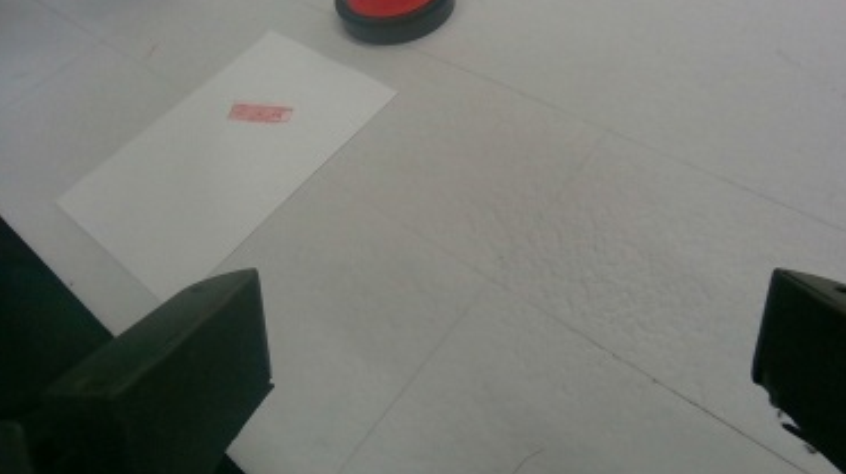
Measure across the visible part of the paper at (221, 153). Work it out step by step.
Real span ≈ 14.6 cm
Opposite edges: (114, 253), (325, 58)
Span in the image = √((325 - 114)² + (253 - 58)²) = 287 px
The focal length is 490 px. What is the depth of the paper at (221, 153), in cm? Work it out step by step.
Depth = focal length × real span / span in the image = 490 × 14.6 / 287 = 24.9 cm
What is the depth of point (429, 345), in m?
0.184
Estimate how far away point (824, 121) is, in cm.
21.4
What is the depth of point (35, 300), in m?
0.217
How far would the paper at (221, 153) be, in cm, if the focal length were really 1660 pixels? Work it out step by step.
Depth = focal length × real span / span in the image = 1660 × 14.6 / 287 = 84.4 cm
